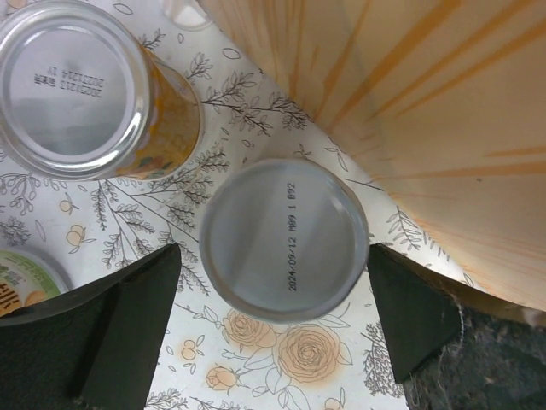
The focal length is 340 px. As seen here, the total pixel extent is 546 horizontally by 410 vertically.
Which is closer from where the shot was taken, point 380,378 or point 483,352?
point 483,352

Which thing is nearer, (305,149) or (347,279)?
(347,279)

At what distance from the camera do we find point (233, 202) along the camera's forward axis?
0.412ft

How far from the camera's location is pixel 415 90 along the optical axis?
6.8 cm

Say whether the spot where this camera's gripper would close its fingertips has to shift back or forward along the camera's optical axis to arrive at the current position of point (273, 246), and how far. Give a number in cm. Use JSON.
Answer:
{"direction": "back", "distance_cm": 2.2}

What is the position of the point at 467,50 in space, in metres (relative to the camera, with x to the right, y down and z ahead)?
(0.027, -0.022, 0.047)

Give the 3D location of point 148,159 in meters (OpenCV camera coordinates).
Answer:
(-0.053, -0.021, 0.138)

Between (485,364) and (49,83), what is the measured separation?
0.519 feet

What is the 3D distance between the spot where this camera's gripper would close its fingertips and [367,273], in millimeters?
76

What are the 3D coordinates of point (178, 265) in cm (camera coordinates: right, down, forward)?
(-4.3, 2.5, 14.7)

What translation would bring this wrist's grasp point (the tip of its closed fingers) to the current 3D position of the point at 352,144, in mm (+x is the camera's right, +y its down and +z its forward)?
(37, -49, 9)

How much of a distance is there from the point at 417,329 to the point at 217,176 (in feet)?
0.444

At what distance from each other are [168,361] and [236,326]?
50 mm

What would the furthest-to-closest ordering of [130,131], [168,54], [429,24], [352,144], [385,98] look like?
1. [168,54]
2. [352,144]
3. [130,131]
4. [385,98]
5. [429,24]

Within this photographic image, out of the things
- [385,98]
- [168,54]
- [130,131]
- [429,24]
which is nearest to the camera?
[429,24]

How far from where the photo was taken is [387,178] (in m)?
0.156

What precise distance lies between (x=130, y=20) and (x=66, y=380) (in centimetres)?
19.0

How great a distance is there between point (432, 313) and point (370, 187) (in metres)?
0.111

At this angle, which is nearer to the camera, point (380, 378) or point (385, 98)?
point (385, 98)

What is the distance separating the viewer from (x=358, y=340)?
0.202 metres

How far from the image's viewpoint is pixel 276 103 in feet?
0.621

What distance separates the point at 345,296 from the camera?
127mm

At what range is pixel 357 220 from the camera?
0.122 m

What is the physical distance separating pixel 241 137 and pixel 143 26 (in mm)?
83

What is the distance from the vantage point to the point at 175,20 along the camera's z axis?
0.595 ft

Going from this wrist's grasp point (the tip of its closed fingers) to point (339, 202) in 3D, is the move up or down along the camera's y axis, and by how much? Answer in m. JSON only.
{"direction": "up", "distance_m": 0.021}

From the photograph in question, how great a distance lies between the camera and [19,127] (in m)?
0.124
